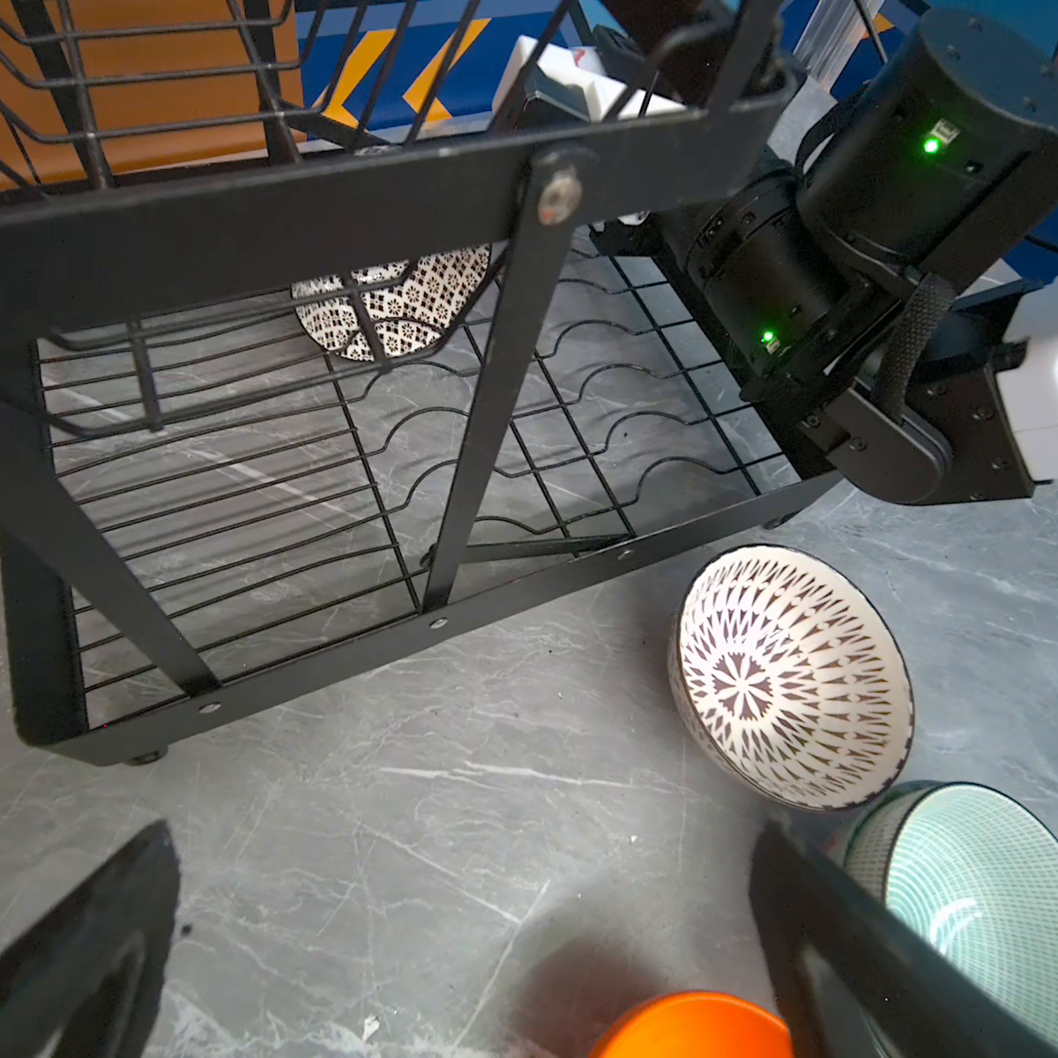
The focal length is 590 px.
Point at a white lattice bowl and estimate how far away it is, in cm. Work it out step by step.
Pixel: (788, 677)
Endpoints: (716, 758), (871, 603)
Size in pixels = sqrt((871 - 716)^2 + (758 - 603)^2) = 219 px
Physical size ≈ 10.6 cm
Depth = focal length * physical size / size in pixels = 590 * 10.6 / 219 = 28.6 cm
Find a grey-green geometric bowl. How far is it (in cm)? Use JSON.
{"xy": [1006, 932], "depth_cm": 26.3}
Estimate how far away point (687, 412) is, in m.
0.402
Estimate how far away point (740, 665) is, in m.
0.320
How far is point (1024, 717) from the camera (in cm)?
34.5
